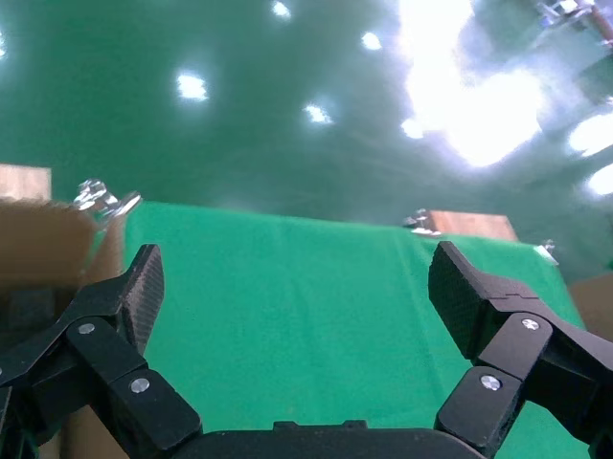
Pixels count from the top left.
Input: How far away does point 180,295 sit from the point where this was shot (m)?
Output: 0.546 meters
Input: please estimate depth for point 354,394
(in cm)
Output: 64.1 centimeters
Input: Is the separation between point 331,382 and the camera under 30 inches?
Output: yes
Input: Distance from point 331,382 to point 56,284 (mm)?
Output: 407 millimeters
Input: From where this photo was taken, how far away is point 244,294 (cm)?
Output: 60.0 centimeters
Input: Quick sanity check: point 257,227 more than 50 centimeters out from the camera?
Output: yes
